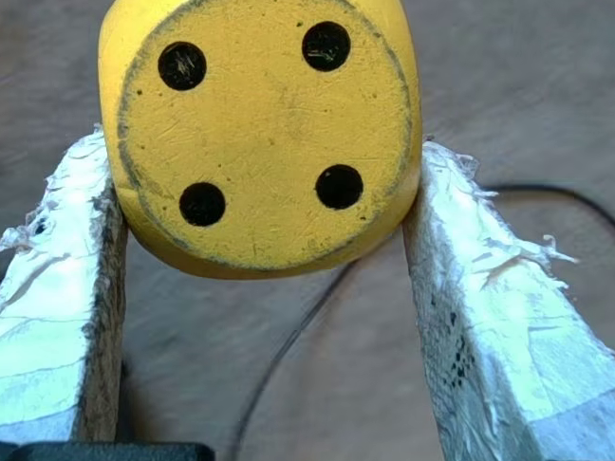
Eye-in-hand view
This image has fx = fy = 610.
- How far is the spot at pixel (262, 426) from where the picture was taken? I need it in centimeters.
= 63.1
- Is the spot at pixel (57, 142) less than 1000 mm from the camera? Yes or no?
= yes
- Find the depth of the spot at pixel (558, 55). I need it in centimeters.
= 53.3
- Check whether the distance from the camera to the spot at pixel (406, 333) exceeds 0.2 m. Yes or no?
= yes
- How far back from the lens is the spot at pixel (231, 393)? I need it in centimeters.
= 60.9
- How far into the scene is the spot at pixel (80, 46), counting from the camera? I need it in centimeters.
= 46.8
